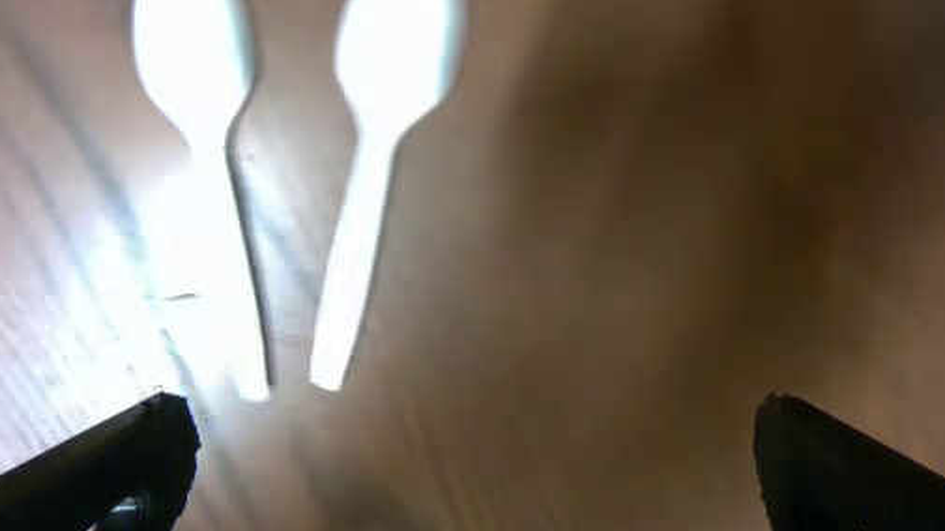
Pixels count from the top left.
**Question:** How far forward is the white utensil seen at <399, 38>, measured from the fingertips along where the gripper points? Report lengths in inches. Roughly is fine. Digits only.
**Answer:** 6

**Question:** image from the wrist: is it up or down to get on the white utensil seen at <399, 38>
**Answer:** up

**Question:** How much left-right adjustment before the fingers are lined up with the white utensil seen at <399, 38>? Report lengths in inches. Roughly is fine. Digits only. Count right as positive.
**Answer:** -1

